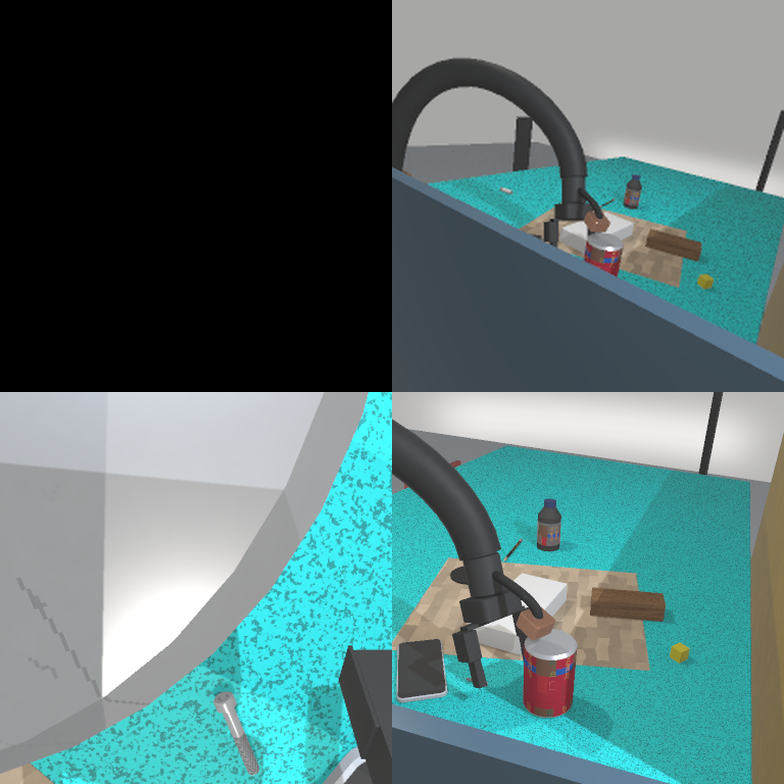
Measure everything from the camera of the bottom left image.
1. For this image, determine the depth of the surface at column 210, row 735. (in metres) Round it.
0.16
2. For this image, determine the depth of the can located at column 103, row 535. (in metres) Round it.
0.02
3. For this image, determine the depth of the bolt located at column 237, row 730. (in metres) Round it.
0.15
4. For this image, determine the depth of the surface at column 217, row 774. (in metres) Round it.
0.16
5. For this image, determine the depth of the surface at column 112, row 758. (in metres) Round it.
0.16
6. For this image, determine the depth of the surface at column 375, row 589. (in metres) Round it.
0.14
